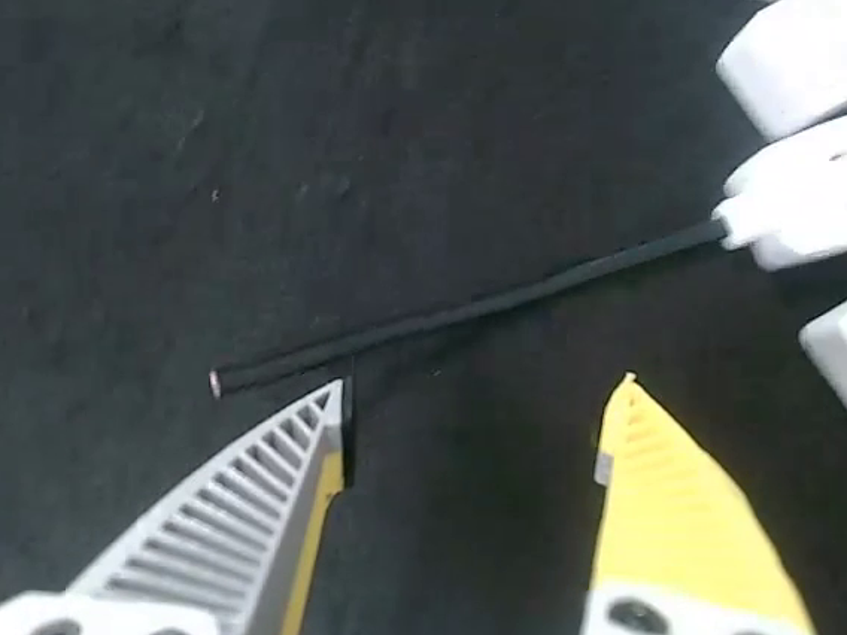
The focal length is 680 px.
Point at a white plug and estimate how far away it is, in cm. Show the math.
Position in the image: (803, 200)
Edge pixels: (787, 139), (826, 256)
Span in the image = sqrt((826 - 787)**2 + (256 - 139)**2) = 123 px
Real span ~ 2.9 cm
Depth = focal length * real span / span in the image = 680 * 2.9 / 123 = 16.0 cm
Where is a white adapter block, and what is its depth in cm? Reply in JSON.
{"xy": [803, 61], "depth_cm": 16.2}
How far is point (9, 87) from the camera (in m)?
0.184
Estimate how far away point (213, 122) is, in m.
0.182
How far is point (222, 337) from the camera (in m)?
0.170
